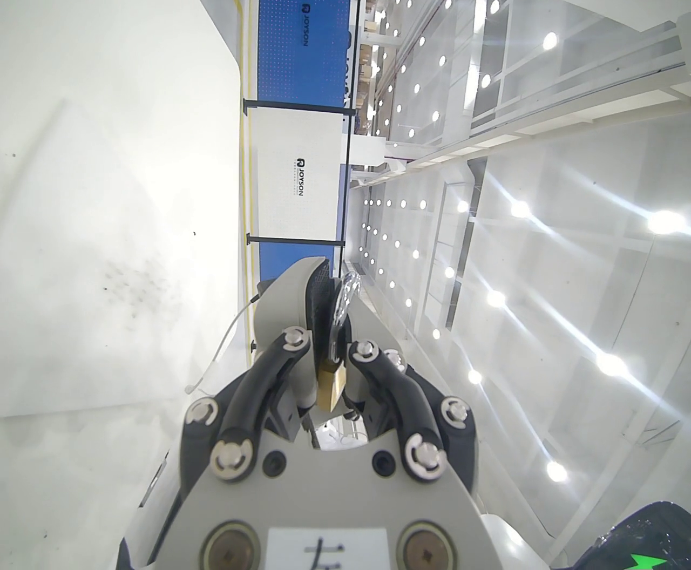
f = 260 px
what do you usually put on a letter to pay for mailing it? a postage stamp
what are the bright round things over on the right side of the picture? they're ceiling lights.
What is the depth value of the padlock seen at [331, 385] (m)? 0.12
Let me know how far beyond the spot at [541, 103] the spot at [511, 333] sits along the viewing direction. I need it in m. 0.66
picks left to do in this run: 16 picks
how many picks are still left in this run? 16 picks
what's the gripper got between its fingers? a brass-coloured item with a shiny silvery part
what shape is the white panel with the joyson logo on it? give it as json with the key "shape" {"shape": "rectangle"}
